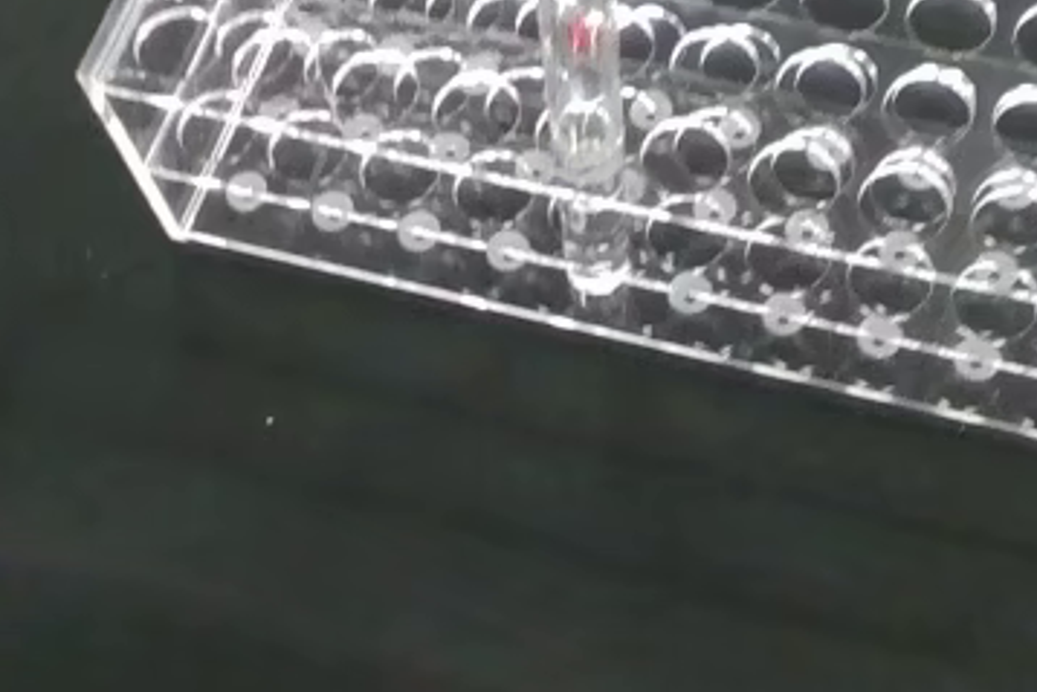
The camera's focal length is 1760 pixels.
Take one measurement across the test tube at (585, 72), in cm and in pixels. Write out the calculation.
True span ≈ 1.5 cm
Edges: (547, 75), (619, 71)
Apparent span = sqrt((619 - 547)^2 + (75 - 71)^2) = 72 px
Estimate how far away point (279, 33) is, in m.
0.427
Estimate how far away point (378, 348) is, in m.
0.438
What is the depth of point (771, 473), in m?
0.418
